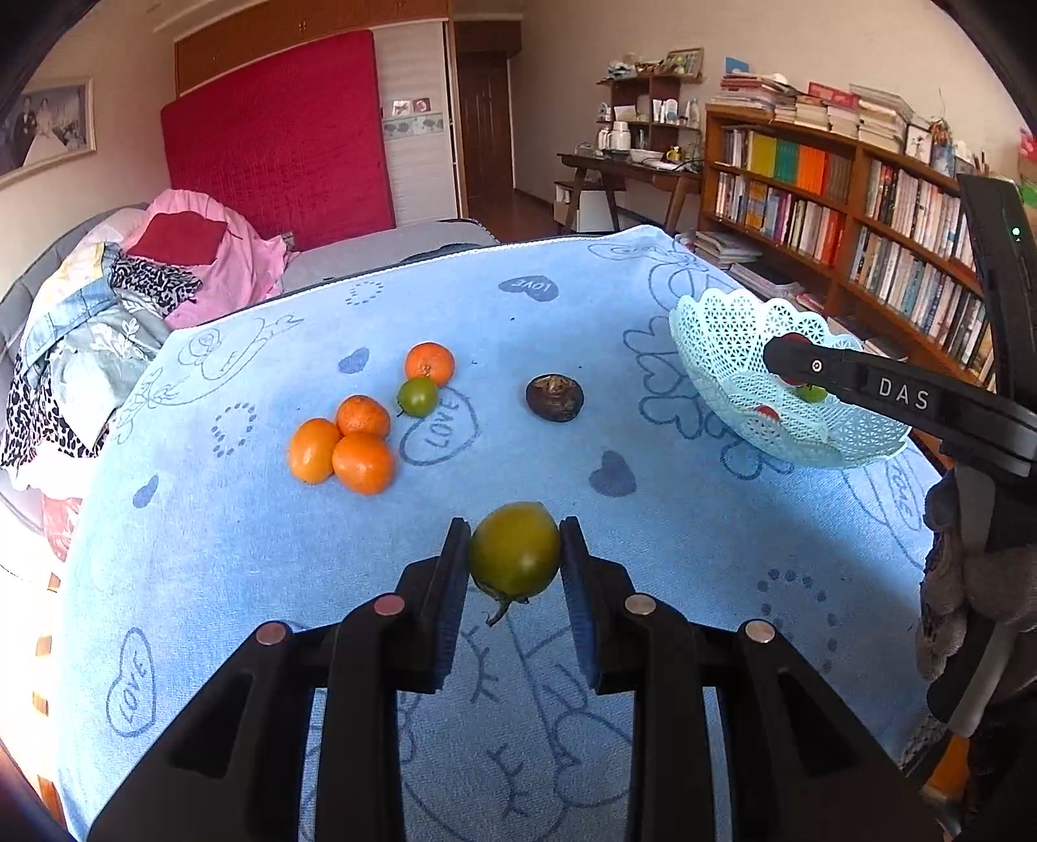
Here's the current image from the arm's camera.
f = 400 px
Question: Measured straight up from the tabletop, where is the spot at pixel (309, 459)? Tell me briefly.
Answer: Its height is 2.3 centimeters.

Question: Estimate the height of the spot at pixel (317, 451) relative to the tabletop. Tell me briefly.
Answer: It's 2.5 centimeters up.

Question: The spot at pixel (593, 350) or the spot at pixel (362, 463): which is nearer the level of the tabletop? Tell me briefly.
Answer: It's the spot at pixel (593, 350).

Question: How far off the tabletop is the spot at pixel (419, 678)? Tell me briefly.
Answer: It's 12.5 centimeters up.

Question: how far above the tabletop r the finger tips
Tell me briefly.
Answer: The tips are 8.4 centimeters up.

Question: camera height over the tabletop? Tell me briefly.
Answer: It's 20.2 centimeters up.

